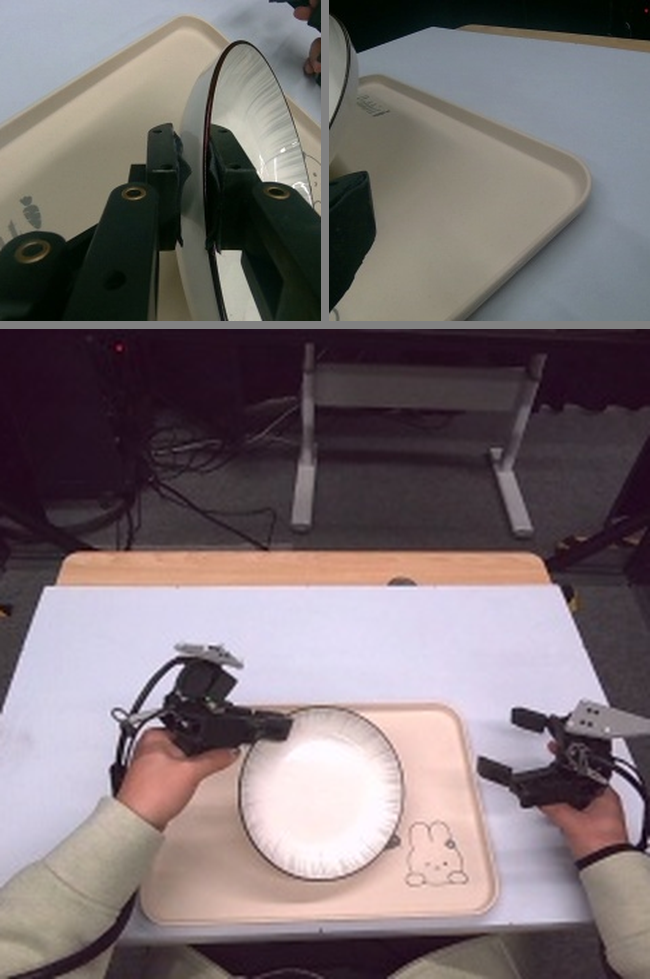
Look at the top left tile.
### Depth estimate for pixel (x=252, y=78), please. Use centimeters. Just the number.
16.6

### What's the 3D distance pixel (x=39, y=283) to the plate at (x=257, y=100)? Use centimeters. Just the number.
15.9

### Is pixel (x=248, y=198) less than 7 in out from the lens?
yes

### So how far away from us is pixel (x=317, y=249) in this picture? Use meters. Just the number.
0.056

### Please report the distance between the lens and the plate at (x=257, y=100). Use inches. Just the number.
6.9

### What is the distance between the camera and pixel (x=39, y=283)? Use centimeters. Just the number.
5.3

